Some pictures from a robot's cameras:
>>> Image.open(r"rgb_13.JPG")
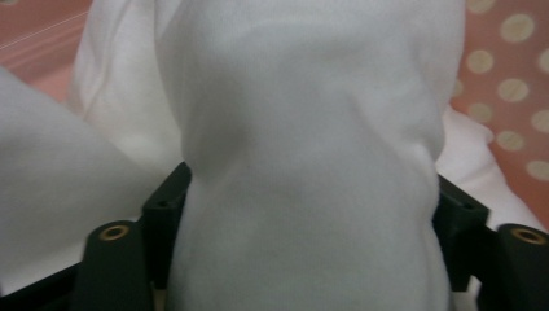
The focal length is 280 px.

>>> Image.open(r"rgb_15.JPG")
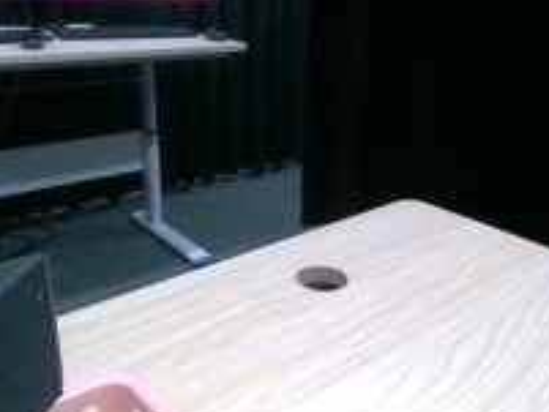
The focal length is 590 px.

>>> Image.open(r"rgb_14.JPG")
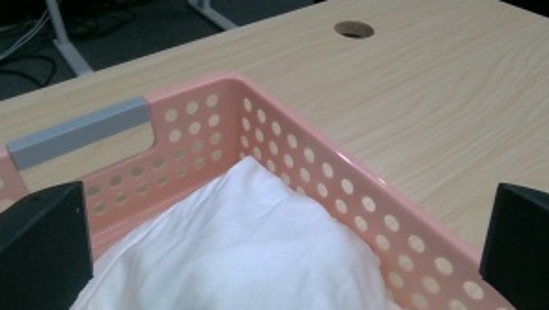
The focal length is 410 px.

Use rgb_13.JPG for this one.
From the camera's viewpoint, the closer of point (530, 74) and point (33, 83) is point (530, 74).
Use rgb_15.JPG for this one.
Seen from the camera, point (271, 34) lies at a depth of 110.3 in.
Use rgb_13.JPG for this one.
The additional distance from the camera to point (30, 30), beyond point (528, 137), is 1.4 in.
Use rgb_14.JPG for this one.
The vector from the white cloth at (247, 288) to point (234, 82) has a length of 5.9 in.
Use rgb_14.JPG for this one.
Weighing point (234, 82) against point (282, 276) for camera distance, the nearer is point (282, 276).
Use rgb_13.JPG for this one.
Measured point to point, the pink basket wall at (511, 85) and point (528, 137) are 0.8 in apart.
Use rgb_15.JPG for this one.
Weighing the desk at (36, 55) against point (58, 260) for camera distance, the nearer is the desk at (36, 55).
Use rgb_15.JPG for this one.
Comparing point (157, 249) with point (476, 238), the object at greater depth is point (157, 249).
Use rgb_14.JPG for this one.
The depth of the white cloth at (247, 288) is 6.3 in.
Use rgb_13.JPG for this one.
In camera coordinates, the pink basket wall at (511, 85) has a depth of 3.9 in.
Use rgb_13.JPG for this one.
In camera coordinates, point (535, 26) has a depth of 3.4 in.
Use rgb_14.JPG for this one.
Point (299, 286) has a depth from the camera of 6.5 in.
